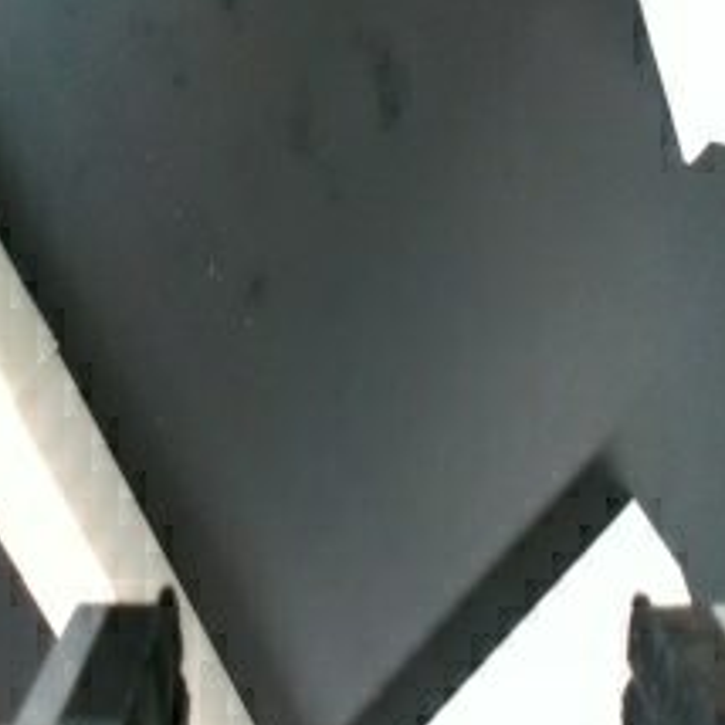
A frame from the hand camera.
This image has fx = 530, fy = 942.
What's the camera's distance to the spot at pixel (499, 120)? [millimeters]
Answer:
The spot at pixel (499, 120) sits about 180 mm away.
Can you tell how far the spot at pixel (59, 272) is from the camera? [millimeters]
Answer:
Around 183 mm.
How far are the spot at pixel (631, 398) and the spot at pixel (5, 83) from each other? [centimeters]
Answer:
Best guess: 22.4 cm.
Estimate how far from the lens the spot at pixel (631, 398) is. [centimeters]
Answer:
About 20.0 cm from the camera.
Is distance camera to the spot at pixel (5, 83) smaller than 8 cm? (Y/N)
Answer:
N
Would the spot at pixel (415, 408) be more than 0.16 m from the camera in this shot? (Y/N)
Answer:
Y
